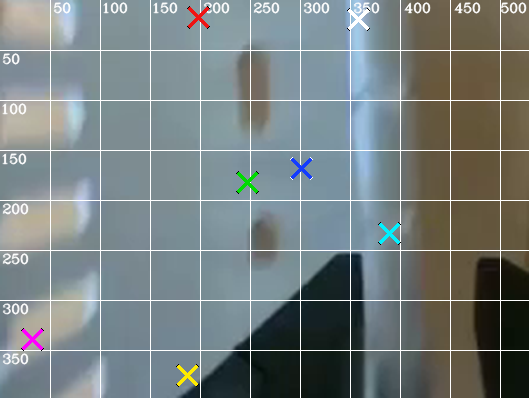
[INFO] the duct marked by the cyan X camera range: 5 inches
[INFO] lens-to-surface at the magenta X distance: 5 inches
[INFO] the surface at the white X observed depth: 5 inches
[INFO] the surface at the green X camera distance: 5 inches
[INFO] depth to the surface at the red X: 5 inches
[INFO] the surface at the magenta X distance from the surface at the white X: 3 inches
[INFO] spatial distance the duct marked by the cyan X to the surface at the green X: 1 inch
